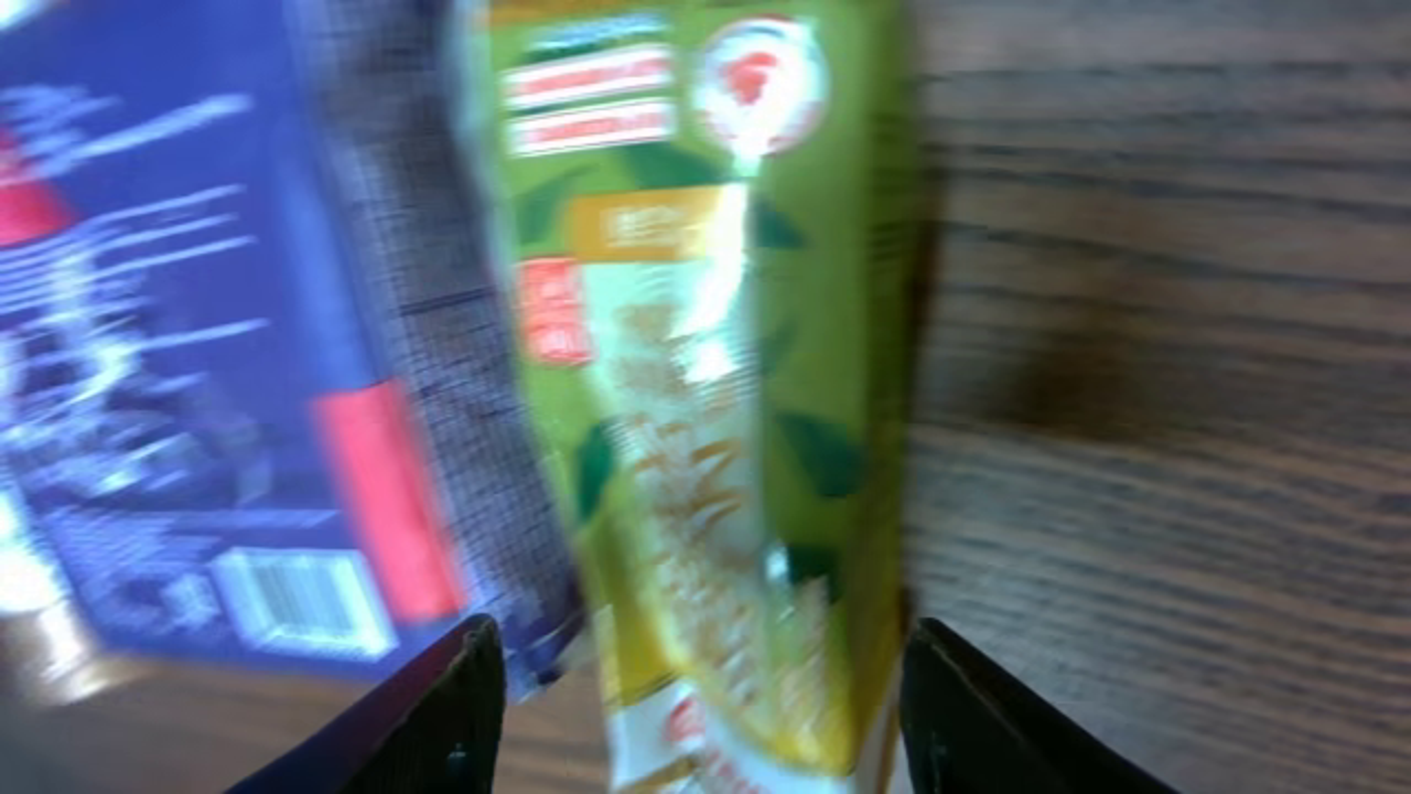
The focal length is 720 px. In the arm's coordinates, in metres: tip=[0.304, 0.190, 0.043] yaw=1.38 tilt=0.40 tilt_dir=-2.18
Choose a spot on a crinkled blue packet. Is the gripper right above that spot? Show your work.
Crinkled blue packet: at (267, 448)
Where the gripper would land: (732, 602)
Error right in the image ≈ -0.073 m
Error up in the image ≈ 0.020 m
Image right, in the arm's axes = (cos(yaw), sin(yaw)) = (cos(1.38), sin(1.38)) = (0.190, 0.982)
Image up, in the arm's axes = (-sin(yaw), cos(yaw)) = (-0.982, 0.190)
Move = error right × image right + error up × image up = -0.073 × (0.190, 0.982) + 0.020 × (-0.982, 0.190) = (-0.034, -0.068) m
Goal = tip + move = (0.304, 0.190) + (-0.034, -0.068) = (0.270, 0.122) m
Length of the move = √((-0.034)² + (-0.068)²) = 0.076 m
Lined up (within 0.02 m)? 0.076 ≥ 0.02, so no
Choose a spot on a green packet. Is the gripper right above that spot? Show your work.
Green packet: at (688, 140)
Where the gripper would land: (732, 602)
Error right in the image ≈ -0.007 m
Error up in the image ≈ 0.066 m
Image right, in the arm's axes = (cos(yaw), sin(yaw)) = (cos(1.38), sin(1.38)) = (0.190, 0.982)
Image up, in the arm's axes = (-sin(yaw), cos(yaw)) = (-0.982, 0.190)
Move = error right × image right + error up × image up = -0.007 × (0.190, 0.982) + 0.066 × (-0.982, 0.190) = (-0.066, 0.006) m
Goal = tip + move = (0.304, 0.190) + (-0.066, 0.006) = (0.238, 0.196) m
Length of the move = √((-0.066)² + 0.006²) = 0.066 m
Lined up (within 0.02 m)? 0.066 ≥ 0.02, so no
